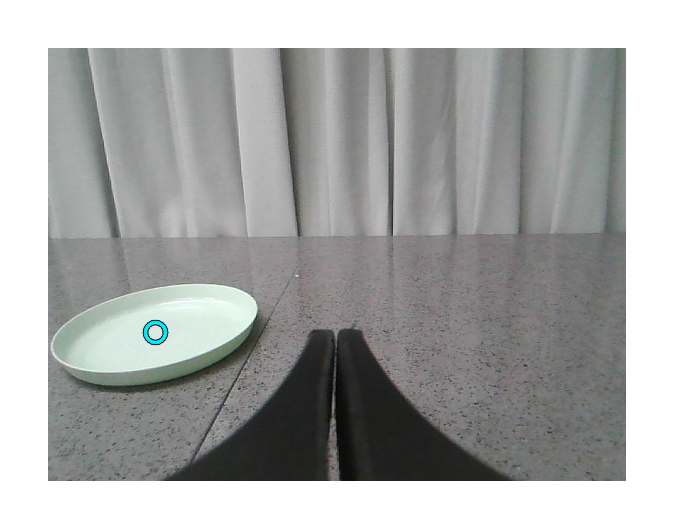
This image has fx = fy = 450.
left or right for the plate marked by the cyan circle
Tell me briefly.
The plate marked by the cyan circle is positioned to the gripper's left.

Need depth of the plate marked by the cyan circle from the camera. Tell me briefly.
The camera is separated from the plate marked by the cyan circle by 45.5 cm.

